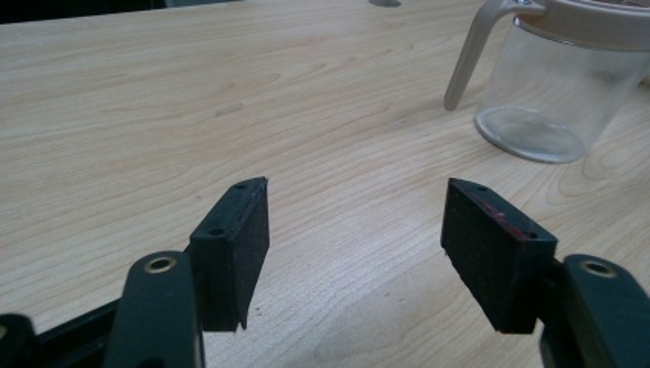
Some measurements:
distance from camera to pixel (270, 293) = 14.2 cm
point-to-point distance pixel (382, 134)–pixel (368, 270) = 11.5 cm
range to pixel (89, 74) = 28.0 cm
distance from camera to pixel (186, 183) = 19.0 cm
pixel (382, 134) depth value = 23.7 cm
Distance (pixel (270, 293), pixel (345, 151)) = 11.0 cm
